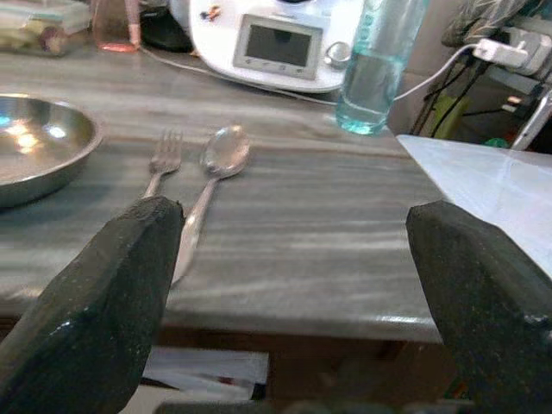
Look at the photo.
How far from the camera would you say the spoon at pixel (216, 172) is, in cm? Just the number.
29.5
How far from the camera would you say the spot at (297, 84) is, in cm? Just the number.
50.2
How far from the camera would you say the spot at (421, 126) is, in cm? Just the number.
80.1
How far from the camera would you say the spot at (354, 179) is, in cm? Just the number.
33.6
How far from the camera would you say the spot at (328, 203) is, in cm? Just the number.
29.1
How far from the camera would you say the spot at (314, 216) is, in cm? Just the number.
27.1
